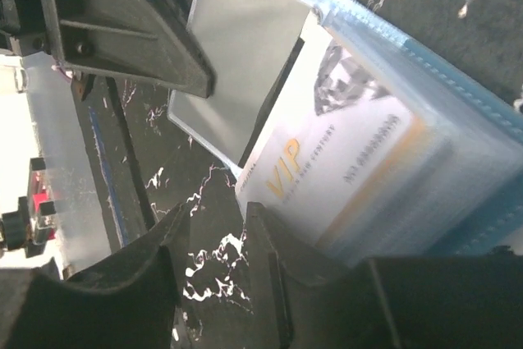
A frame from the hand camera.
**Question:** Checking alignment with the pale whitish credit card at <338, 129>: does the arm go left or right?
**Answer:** Right

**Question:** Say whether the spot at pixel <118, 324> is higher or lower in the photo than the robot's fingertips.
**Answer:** Lower

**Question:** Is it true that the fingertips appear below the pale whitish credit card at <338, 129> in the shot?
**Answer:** Yes

